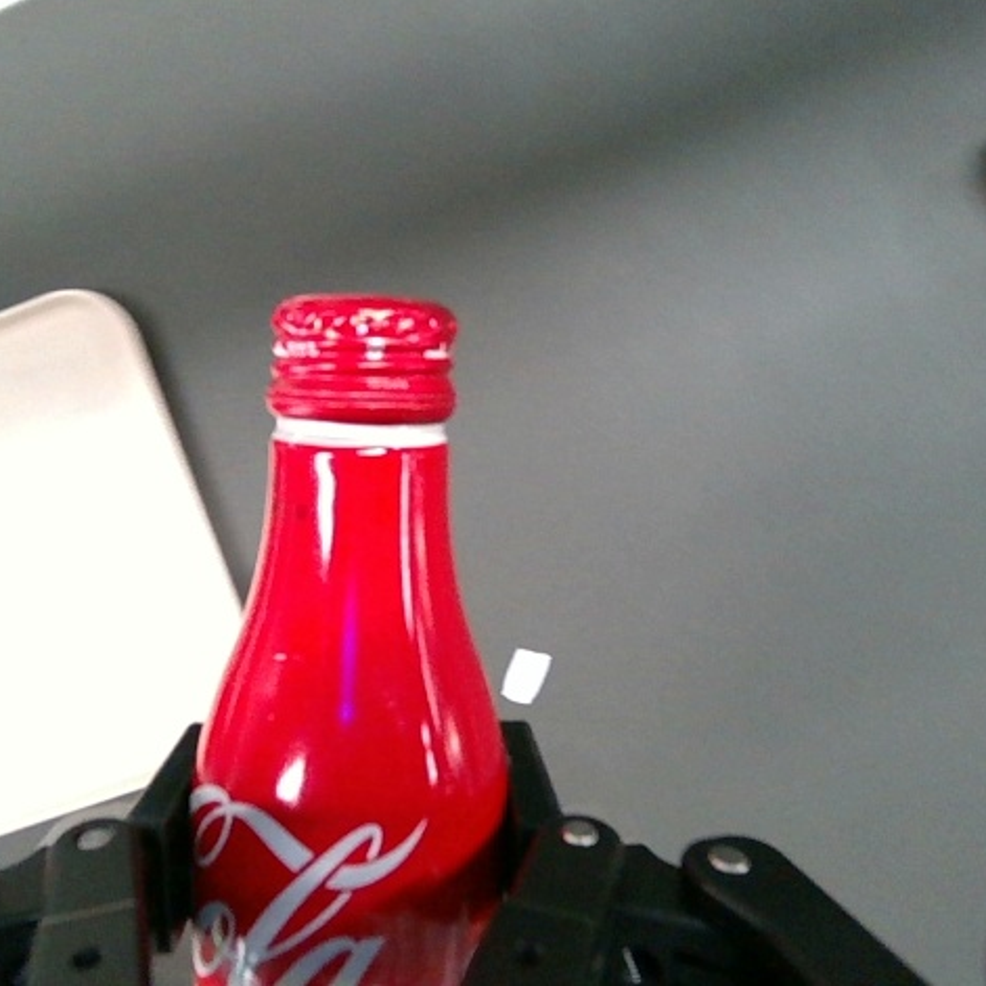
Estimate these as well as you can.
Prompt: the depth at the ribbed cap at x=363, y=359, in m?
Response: 0.11 metres

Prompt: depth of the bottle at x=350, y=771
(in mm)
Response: 106 millimetres

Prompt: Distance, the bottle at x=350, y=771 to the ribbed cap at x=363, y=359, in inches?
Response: 2 inches

